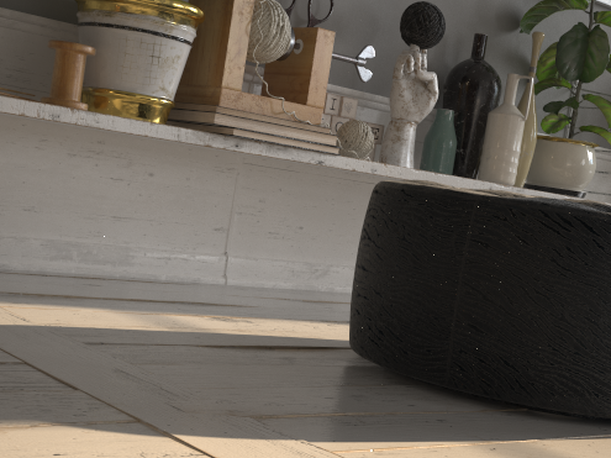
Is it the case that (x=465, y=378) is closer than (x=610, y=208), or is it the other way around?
(x=465, y=378)

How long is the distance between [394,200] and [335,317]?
77 centimetres

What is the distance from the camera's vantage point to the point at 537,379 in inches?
66.7

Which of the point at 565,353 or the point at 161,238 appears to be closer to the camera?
the point at 565,353

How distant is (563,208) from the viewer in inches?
66.8

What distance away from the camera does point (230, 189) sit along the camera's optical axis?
299cm

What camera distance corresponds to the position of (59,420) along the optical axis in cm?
126

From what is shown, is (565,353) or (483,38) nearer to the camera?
(565,353)

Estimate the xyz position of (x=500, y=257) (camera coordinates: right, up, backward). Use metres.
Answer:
(0.31, -0.04, -1.71)

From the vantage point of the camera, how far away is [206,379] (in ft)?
5.33

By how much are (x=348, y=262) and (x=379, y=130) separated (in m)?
0.42

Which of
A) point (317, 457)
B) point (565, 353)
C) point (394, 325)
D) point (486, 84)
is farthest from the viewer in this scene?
point (486, 84)

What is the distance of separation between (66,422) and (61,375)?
255 mm

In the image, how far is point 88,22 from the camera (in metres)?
2.44

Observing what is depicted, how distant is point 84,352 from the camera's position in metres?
1.69

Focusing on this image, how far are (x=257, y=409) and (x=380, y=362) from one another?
45 centimetres

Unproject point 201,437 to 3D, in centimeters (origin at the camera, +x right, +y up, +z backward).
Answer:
(-12, -24, -126)

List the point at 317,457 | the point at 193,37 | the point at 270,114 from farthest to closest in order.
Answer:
the point at 270,114 > the point at 193,37 > the point at 317,457

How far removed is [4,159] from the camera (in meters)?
2.58

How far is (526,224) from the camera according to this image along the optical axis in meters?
1.70

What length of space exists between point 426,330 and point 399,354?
0.08 metres

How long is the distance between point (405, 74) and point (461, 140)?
34 cm

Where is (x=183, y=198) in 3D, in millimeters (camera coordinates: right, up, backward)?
(-322, 81, -2901)
